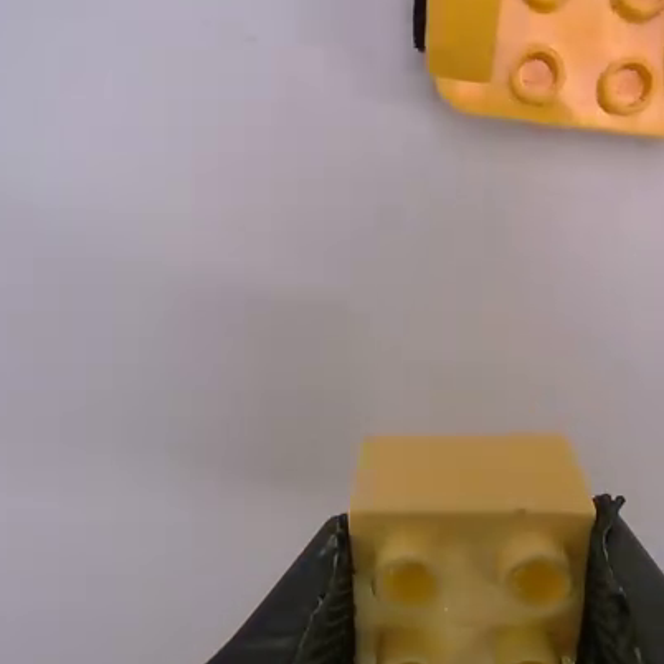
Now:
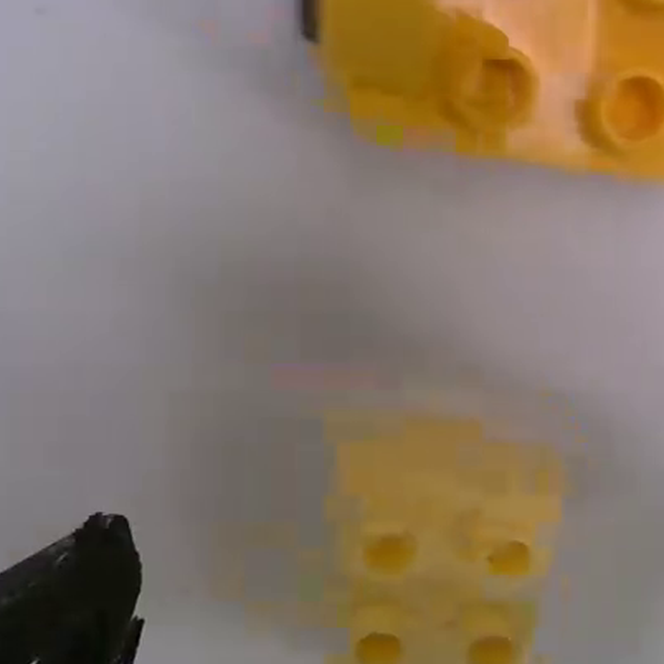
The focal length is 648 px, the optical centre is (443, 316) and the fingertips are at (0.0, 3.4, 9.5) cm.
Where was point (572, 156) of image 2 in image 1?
[592, 119]
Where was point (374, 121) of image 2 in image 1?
[460, 99]
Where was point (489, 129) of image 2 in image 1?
[536, 103]
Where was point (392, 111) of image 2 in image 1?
[472, 92]
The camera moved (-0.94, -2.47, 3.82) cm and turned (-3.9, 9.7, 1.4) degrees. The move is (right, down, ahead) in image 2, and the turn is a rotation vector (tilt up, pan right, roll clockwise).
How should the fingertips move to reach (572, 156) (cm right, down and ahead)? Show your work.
Match in image 1: (592, 119)
Lens distortion: small
Without the rotation = (592, 119) rotated by (3.9, -9.7, -1.4) degrees = (477, 73)
Shift in x = 477 − 572 = -95 px
Pixels from centre = 477 − 443 = 34 px
Depth = (focal length × move right − pixels from centre × move ahead) ÷ shift = (648 × (-0.94) − 34 × 3.82) ÷ (-95) = (-609.12 − 129.88) ÷ (-95) = -739 ÷ (-95) = 7.8 cm
Right of the camera = (x − centre x) × depth ÷ focal length = (572 − 443) × 7.8 ÷ 648 = 1.6 cm
Down from the camera = (y − centre y) × depth ÷ focal length = (156 − 316) × 7.8 ÷ 648 = -1.9 cm
From the fingertips = (right, down, depth) − fingertips = (1.6, -1.9, 7.8) − (0.0, 3.4, 9.5) = (1.6, -5.3, -1.7) cm
Between the fingers? no
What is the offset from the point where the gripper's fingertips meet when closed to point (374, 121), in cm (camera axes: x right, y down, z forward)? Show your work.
Match in image 1: (460, 99)
Lens distortion: small
Without the rotation = (460, 99) rotated by (3.9, -9.7, -1.4) degrees = (343, 47)
Shift in y = 47 − 121 = -74 px
Pixels from centre = 47 − 316 = -269 px
Depth = (focal length × move down − pixels from centre × move ahead) ÷ shift = (648 × (-2.47) − (-269) × 3.82) ÷ (-74) = (-1600.56 − (-1027.58)) ÷ (-74) = -572.98 ÷ (-74) = 7.7 cm
Right of the camera = (x − centre x) × depth ÷ focal length = (374 − 443) × 7.7 ÷ 648 = -0.8 cm
Down from the camera = (y − centre y) × depth ÷ focal length = (121 − 316) × 7.7 ÷ 648 = -2.3 cm
From the fingertips = (right, down, depth) − fingertips = (-0.8, -2.3, 7.7) − (0.0, 3.4, 9.5) = (-0.8, -5.7, -1.8) cm
Between the fingers? no
